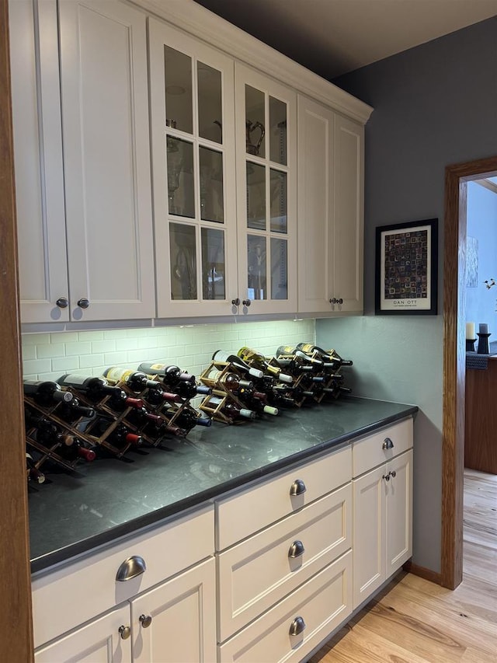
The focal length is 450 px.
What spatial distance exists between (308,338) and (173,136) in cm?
152

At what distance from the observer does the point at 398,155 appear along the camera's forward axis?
7.91ft

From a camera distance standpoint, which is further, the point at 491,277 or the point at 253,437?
the point at 491,277

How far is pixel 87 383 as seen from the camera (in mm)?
1507

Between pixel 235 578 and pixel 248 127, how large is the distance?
170 centimetres

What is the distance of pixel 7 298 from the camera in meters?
0.82

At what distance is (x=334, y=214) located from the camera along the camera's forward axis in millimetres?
2352

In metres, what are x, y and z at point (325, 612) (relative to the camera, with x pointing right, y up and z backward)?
(0.31, -1.14, -1.84)

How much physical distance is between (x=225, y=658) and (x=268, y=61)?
2213 mm

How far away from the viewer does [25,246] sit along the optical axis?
1251mm

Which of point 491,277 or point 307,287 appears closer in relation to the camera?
point 307,287

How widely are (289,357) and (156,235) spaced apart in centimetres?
108

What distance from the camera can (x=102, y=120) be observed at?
4.64ft

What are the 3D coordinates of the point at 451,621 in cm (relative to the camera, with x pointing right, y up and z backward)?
(94, -135, -211)

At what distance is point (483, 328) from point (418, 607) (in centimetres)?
272

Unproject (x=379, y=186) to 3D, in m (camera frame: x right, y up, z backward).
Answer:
(0.72, 0.79, -2.49)

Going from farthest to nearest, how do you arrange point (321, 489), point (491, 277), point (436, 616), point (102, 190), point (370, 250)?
point (491, 277)
point (370, 250)
point (436, 616)
point (321, 489)
point (102, 190)

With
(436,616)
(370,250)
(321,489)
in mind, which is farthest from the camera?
(370,250)

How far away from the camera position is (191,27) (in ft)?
5.34

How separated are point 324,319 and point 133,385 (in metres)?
1.49

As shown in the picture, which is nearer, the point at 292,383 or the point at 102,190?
the point at 102,190

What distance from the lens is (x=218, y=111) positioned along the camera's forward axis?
1.76 m

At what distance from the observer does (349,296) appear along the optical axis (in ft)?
8.14
